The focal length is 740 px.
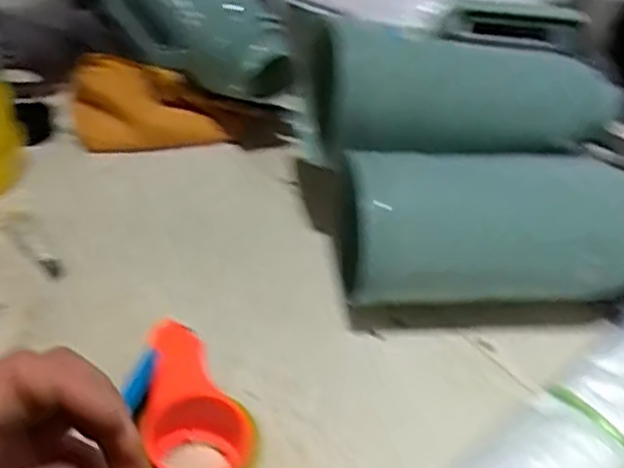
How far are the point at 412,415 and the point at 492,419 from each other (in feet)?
0.233

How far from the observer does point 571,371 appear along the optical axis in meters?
0.699

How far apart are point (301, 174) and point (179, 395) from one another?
395mm

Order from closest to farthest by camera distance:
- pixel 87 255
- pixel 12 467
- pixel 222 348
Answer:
pixel 12 467, pixel 222 348, pixel 87 255

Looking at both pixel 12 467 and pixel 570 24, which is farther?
pixel 570 24

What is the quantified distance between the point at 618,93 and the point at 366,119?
0.322 meters

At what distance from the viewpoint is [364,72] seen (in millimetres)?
745

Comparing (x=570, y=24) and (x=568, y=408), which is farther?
(x=570, y=24)

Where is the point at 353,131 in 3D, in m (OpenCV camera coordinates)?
(0.043, -0.107, 0.775)

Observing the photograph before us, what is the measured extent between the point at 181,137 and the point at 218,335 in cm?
36.4

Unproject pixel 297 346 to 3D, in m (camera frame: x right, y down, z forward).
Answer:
(-0.014, 0.105, 0.692)

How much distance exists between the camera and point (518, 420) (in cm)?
65.2

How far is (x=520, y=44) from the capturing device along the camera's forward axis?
827 millimetres

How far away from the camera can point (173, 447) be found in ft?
1.997

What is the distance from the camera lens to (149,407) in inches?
22.88

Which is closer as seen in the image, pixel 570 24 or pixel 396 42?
pixel 396 42

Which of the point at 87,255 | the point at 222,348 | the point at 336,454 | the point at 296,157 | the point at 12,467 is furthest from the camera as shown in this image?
the point at 296,157

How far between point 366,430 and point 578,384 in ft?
0.680

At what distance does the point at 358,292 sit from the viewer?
0.706 meters

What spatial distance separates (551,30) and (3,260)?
648 millimetres

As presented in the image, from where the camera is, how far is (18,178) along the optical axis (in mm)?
869

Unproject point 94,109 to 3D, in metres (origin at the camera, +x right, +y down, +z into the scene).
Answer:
(-0.262, -0.150, 0.890)

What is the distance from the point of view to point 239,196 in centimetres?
89.2
